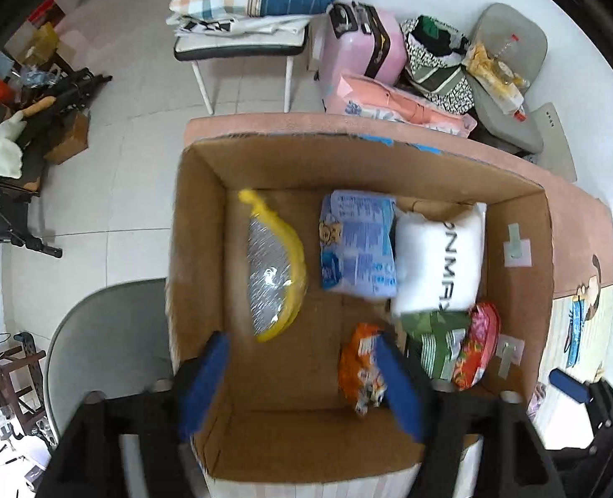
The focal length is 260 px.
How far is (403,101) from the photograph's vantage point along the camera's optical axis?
0.696 m

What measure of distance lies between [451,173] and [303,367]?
232 millimetres

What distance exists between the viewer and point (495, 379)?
223mm

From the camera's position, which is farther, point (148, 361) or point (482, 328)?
point (148, 361)

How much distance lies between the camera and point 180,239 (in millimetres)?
146

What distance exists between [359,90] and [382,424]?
81.0 cm

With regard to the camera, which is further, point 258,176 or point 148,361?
point 148,361

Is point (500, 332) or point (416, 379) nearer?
point (416, 379)

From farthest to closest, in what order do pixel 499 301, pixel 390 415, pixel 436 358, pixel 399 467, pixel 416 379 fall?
pixel 499 301 > pixel 390 415 > pixel 436 358 > pixel 399 467 > pixel 416 379

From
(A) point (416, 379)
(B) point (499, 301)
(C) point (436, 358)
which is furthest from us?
(B) point (499, 301)

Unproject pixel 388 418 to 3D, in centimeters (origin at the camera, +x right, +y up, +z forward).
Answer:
(8.7, -17.4, 21.4)

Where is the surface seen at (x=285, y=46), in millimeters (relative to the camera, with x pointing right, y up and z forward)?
(-58, 617, 595)

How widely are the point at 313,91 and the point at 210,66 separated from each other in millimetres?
548

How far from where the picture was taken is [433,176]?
0.657ft

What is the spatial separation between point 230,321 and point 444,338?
20.6 centimetres

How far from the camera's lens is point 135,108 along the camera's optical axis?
0.940m

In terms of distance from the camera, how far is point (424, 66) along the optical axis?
0.632m

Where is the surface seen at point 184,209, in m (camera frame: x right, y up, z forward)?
(-0.078, 0.027, 0.150)

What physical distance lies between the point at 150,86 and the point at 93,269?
968mm

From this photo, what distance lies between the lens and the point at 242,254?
0.244 metres

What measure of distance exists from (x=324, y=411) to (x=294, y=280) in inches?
6.05

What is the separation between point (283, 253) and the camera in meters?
0.210

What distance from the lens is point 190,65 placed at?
3.207 feet
